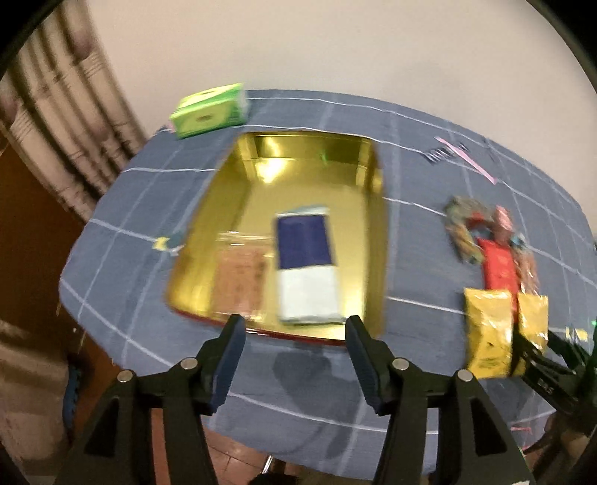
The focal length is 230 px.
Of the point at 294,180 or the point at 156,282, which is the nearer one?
the point at 156,282

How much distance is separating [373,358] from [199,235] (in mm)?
193

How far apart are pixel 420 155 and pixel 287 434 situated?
406mm

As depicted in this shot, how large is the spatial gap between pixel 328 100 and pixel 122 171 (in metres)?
0.455

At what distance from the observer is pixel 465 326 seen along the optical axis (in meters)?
0.185

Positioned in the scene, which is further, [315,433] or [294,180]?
[294,180]

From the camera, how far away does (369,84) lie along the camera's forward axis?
0.370m

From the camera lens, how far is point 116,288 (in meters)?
0.234

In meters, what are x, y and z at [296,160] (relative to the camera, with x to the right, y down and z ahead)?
(0.002, -0.135, 0.302)

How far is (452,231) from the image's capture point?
23.1 centimetres

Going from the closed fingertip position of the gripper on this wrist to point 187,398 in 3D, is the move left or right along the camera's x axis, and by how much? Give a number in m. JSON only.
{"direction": "left", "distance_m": 0.033}

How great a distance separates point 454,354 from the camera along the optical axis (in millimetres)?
174

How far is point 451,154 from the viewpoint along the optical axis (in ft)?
1.000

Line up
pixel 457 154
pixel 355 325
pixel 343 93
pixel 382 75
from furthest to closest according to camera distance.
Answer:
1. pixel 343 93
2. pixel 382 75
3. pixel 457 154
4. pixel 355 325

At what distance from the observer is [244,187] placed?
0.285 m

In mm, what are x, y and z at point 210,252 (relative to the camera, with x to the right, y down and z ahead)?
(-88, -5, 229)

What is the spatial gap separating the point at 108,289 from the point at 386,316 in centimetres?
34.3

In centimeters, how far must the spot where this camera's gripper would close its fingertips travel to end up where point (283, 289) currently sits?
7.3

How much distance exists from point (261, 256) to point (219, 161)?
194 mm

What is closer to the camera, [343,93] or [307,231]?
[307,231]

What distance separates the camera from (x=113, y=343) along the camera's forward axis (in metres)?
0.200

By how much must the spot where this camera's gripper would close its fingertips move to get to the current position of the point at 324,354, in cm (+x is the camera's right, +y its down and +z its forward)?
(2.7, 5.2, 5.9)

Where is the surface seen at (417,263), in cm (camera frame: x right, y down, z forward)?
(13.2, 0.6, 22.3)

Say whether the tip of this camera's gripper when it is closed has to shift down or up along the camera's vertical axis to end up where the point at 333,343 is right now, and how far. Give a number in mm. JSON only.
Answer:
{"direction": "down", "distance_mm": 27}

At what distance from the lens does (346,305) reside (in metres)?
0.208

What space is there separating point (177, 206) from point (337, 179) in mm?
219

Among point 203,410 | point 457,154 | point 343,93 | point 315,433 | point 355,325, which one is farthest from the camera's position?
point 343,93
